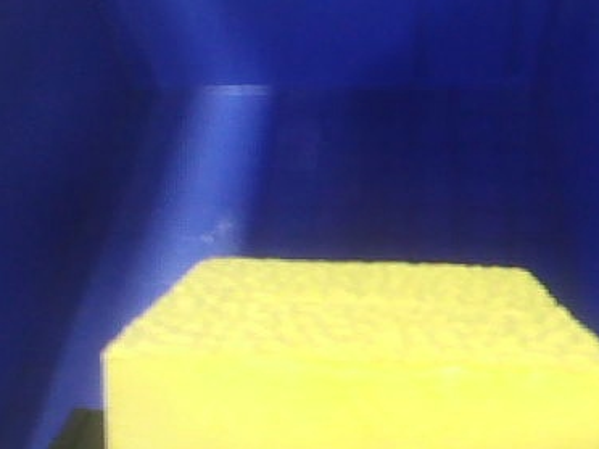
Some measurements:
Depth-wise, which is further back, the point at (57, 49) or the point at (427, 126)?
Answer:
point at (427, 126)
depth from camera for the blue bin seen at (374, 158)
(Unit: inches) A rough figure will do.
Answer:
22
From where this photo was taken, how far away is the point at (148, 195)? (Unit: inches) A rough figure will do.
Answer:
22
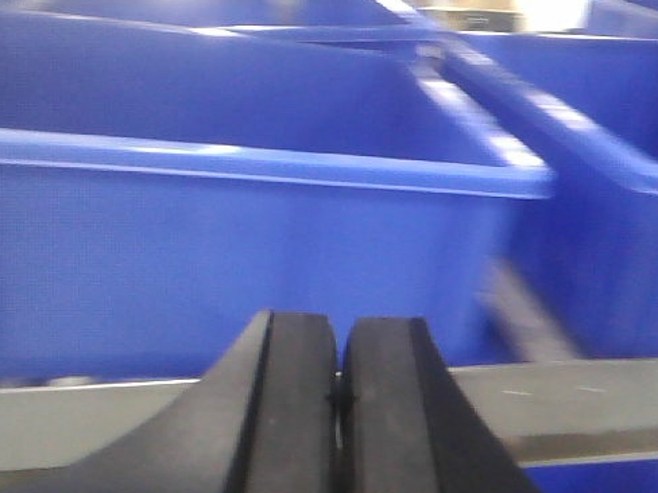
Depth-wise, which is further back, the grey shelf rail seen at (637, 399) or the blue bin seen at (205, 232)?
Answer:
grey shelf rail
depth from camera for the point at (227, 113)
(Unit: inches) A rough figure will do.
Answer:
27
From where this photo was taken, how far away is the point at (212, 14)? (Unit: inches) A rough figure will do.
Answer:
41
